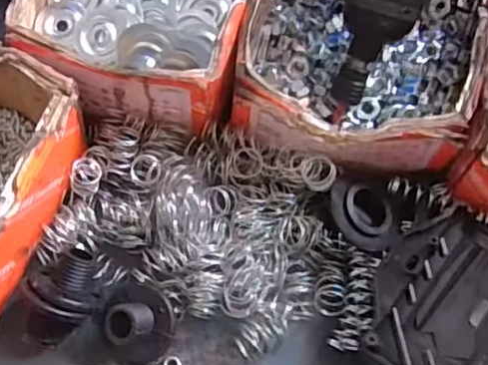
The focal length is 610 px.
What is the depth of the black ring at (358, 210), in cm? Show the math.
Opposite edges: (360, 181), (361, 250)
True size ≈ 3.8 cm
Size in the image = √((361 − 360)² + (250 − 181)²) = 69 px
Depth = focal length × true size ÷ size in the image = 610 × 3.8 ÷ 69 = 33.6 cm
